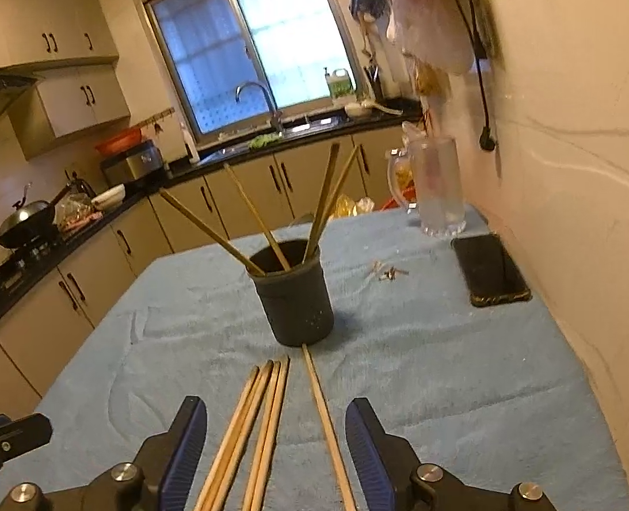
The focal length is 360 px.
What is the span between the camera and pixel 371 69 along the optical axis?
1.69 metres

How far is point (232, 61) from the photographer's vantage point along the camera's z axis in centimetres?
197.2

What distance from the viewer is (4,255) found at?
123.2 centimetres

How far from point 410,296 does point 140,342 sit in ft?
1.27

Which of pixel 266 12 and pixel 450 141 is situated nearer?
pixel 450 141

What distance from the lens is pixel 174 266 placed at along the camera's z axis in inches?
27.48

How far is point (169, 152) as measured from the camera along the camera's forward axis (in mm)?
2110

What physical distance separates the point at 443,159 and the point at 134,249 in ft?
4.82

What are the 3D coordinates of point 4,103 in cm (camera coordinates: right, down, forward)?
(-134.6, -78.3, 103.4)

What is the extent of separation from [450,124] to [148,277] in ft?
3.18

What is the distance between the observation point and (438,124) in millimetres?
1179

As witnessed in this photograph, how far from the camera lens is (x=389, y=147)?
148.8cm

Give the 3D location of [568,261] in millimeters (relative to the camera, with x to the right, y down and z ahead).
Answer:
(399, -9, 451)

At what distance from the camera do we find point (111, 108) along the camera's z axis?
1.81m

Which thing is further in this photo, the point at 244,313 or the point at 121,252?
the point at 121,252

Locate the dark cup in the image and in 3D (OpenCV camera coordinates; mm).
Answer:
(295,303), at (-19, 49, 362)

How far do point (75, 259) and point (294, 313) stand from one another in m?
1.19
